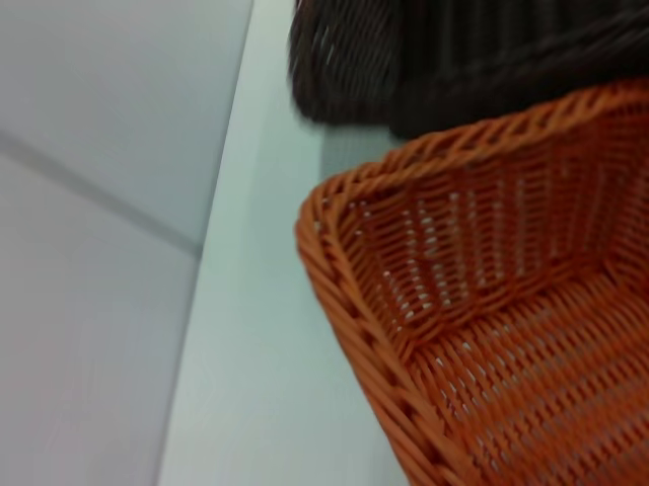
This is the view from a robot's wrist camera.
nearer the camera, the surface at (60,198) or the surface at (314,163): surface at (60,198)
the surface at (139,395) range from camera (centimeters): 44.2
3D dist the surface at (295,312) to the surface at (314,163) (centimeters): 11.6
distance camera to the surface at (299,276) (centimeters): 43.5
the surface at (56,432) depth from viewpoint (centimeters): 38.2
the surface at (295,312) camera depth (centimeters): 42.6
